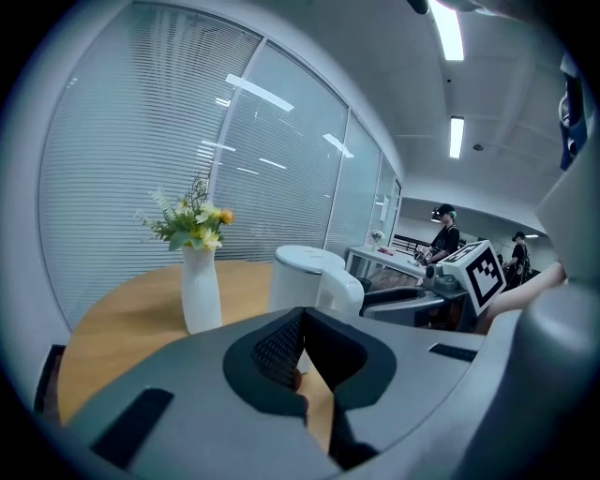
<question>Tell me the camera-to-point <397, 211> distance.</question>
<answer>About 11.4 ft from the camera.</answer>
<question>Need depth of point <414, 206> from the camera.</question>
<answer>Roughly 12.0 ft.</answer>
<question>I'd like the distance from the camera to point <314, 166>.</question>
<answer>It's 3.7 ft away.</answer>
